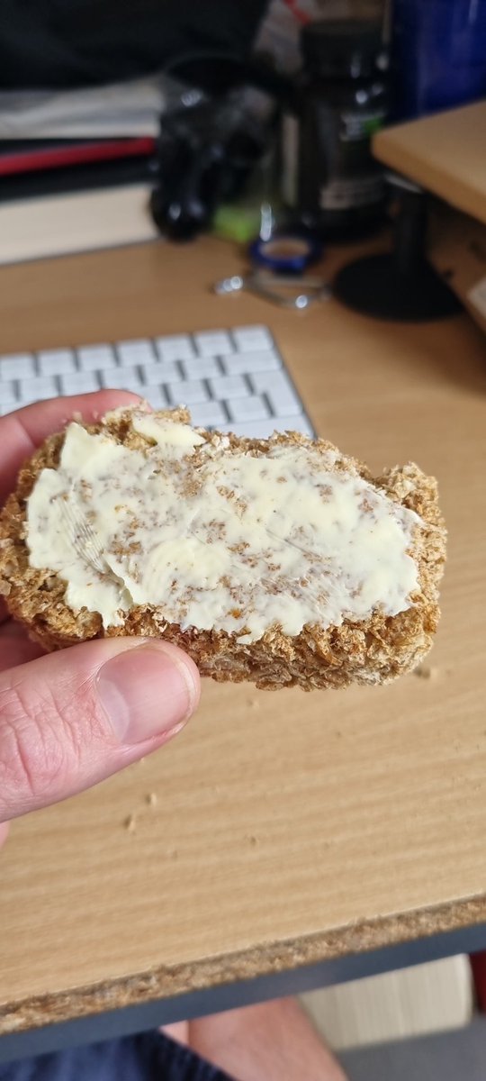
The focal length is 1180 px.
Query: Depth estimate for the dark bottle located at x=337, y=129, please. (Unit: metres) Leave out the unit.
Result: 0.694
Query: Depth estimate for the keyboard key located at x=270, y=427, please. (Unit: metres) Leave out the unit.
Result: 0.559
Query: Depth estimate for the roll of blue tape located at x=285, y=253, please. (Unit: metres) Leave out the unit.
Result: 0.706
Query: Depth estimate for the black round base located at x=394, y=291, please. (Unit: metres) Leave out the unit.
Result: 0.673
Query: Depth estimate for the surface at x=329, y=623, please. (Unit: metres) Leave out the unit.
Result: 0.435
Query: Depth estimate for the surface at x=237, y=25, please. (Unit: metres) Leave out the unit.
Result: 0.790
